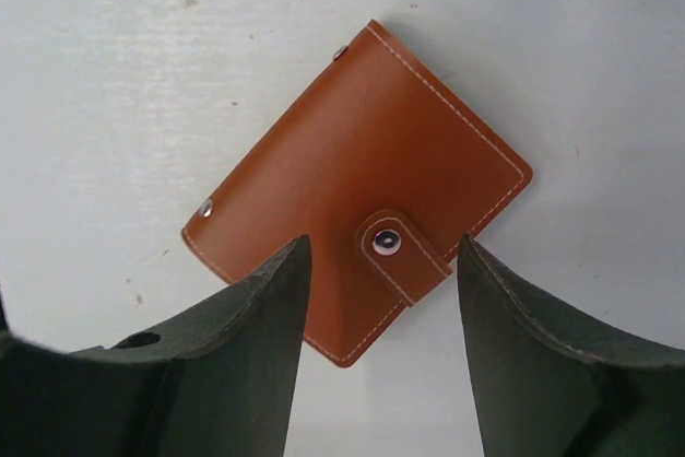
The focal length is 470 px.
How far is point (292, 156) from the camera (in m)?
0.160
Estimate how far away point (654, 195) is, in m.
0.185
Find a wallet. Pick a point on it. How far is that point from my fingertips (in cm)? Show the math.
Where the fingertips would meet: pixel (382, 248), depth ~ 14.9 cm
Wallet: pixel (381, 173), depth ~ 16.0 cm
Ahead = object depth - fingertip depth = 16.0 - 14.9 = 1.1 cm
Right of the fingertips ~ 0.0 cm
Down from the fingertips ~ -2.4 cm
Total distance = sqrt(ahead**2 + right**2 + down**2) = sqrt(1.1**2 + 0.0**2 + (-2.4)**2) = 2.6 cm
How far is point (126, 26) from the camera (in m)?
0.161
